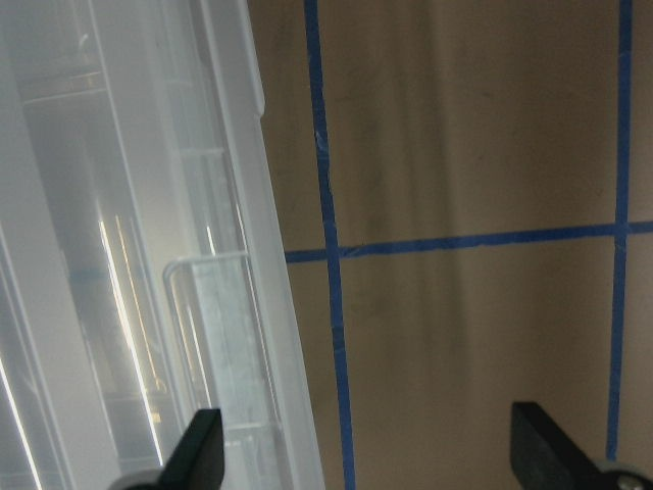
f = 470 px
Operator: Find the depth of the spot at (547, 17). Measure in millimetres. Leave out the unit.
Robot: 353
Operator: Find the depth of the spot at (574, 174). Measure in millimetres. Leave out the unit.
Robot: 376
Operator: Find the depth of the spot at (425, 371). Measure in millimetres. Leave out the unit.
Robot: 409
